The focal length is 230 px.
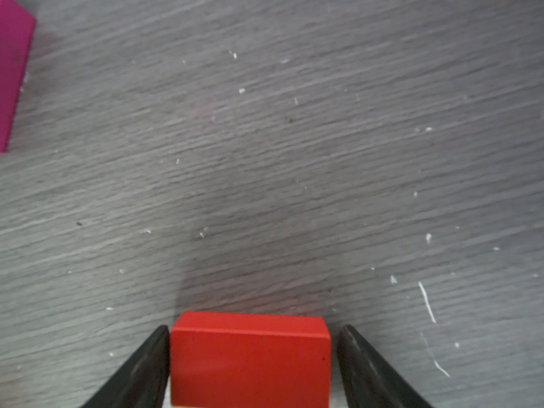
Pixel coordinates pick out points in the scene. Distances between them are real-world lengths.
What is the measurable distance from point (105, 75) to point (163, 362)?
11.1 centimetres

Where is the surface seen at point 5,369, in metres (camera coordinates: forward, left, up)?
(0.099, 0.125, -0.073)

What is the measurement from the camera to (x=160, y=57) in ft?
0.319

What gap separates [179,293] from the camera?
0.098 metres

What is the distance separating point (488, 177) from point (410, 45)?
59 mm

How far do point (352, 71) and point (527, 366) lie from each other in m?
0.131

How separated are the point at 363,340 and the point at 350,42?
0.109m

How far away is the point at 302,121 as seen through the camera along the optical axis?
3.82 inches

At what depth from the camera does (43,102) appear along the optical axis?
0.097m

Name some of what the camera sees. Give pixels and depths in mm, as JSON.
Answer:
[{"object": "red block", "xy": [250, 357], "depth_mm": 81}]

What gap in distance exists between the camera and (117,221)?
98mm

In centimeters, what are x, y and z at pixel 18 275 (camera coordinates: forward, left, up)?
(9.8, 11.8, -3.1)

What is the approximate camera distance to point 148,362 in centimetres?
6.8

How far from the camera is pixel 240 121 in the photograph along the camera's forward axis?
9.7cm

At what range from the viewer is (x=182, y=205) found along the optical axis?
0.321 ft
